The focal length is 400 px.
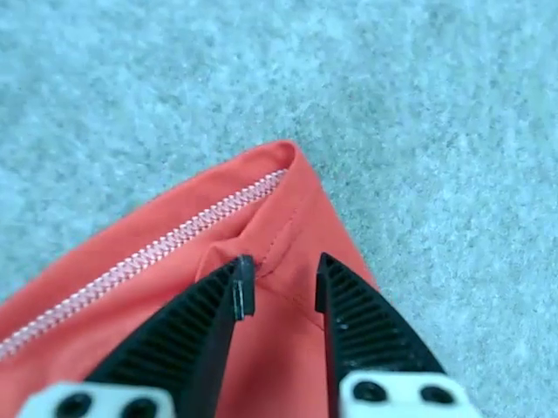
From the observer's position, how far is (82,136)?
12.5 cm

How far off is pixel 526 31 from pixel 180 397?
216 millimetres

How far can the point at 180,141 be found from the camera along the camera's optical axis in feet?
0.449

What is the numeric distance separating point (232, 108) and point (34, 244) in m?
0.079

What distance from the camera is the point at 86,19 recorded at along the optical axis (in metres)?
0.121

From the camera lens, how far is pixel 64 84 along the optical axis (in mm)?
121

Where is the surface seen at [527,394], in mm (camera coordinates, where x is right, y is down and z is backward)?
(155, 114, -236)

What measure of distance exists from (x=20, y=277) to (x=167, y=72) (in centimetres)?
8.0

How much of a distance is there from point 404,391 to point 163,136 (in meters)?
0.104

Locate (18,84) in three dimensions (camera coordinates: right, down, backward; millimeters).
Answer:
(-73, -35, -117)

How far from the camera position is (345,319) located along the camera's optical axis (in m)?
0.099

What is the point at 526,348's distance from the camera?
22.9 centimetres

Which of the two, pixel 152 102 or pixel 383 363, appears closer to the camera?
pixel 383 363

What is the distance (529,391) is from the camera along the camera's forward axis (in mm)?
237

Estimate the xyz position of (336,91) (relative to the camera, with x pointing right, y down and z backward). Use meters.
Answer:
(0.027, -0.045, -0.158)

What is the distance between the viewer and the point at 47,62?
11.9cm

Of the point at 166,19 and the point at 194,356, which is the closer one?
the point at 194,356

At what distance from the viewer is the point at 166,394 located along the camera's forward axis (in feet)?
0.242

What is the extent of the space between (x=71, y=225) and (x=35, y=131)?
0.101ft

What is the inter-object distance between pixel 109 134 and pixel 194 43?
1.65 inches

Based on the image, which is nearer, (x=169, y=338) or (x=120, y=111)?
(x=169, y=338)
